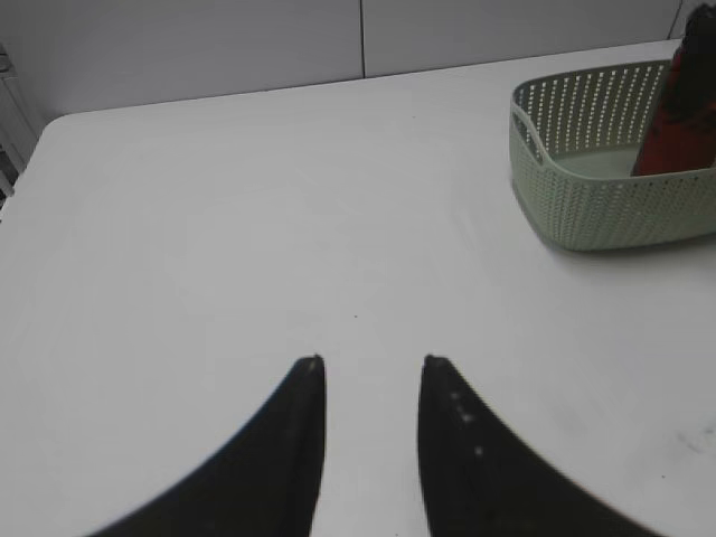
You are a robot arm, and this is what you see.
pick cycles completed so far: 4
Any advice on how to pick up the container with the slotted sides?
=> Grip it gently by the rim and keep it level so nothing inside tips out.
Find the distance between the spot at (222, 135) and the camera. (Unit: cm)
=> 60.0 centimetres
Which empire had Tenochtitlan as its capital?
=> The Aztec Empire
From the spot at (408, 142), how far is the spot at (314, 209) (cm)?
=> 14.0 centimetres
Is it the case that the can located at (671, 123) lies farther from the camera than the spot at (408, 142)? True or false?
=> false
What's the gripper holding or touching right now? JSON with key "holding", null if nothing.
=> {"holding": null}
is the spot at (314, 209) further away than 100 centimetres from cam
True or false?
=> false
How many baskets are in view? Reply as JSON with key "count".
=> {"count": 1}
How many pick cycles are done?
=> 4 pick cycles
